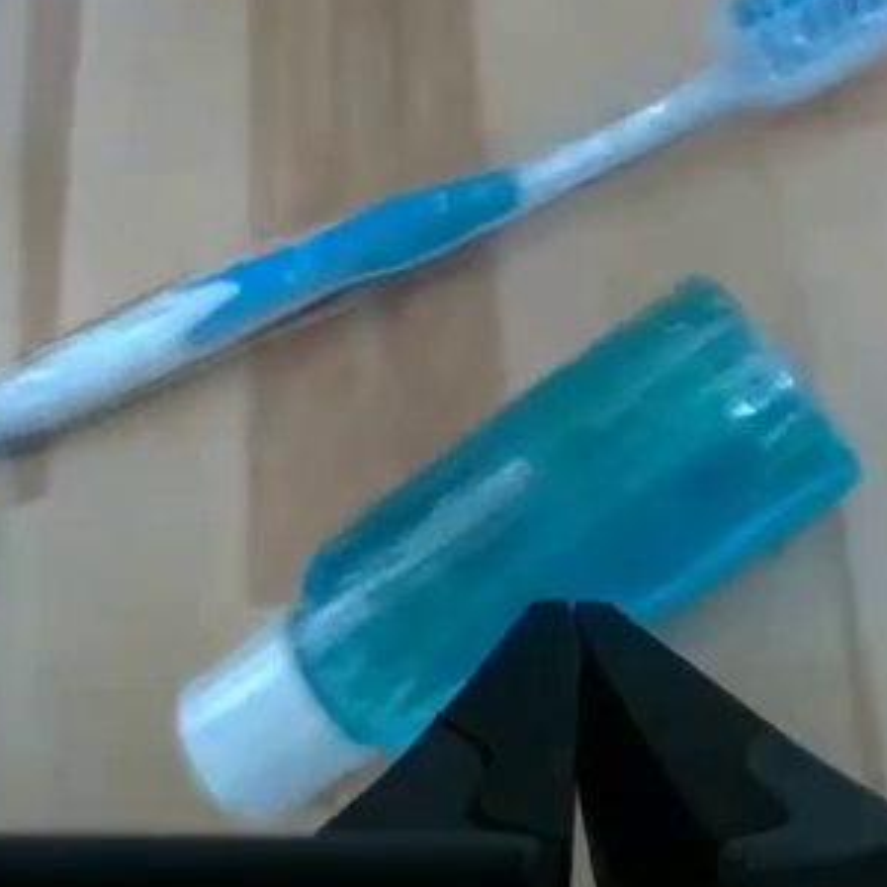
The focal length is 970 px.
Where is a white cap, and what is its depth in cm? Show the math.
Location: (265, 743)
Endpoints: (216, 663), (310, 800)
Apparent size = sqrt((310 - 216)**2 + (800 - 663)**2) = 166 px
True size ~ 2.2 cm
Depth = focal length * true size / apparent size = 970 * 2.2 / 166 = 12.9 cm
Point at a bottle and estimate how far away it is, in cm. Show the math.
Location: (668, 455)
Endpoints: (196, 769), (791, 373)
Apparent size = sqrt((791 - 196)**2 + (769 - 373)**2) = 715 px
True size ~ 9.1 cm
Depth = focal length * true size / apparent size = 970 * 9.1 / 715 = 12.3 cm
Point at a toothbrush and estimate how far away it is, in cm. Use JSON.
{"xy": [826, 10], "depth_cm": 12.6}
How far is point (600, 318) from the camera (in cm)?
14.3
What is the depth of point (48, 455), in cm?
17.9
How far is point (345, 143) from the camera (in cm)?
17.1
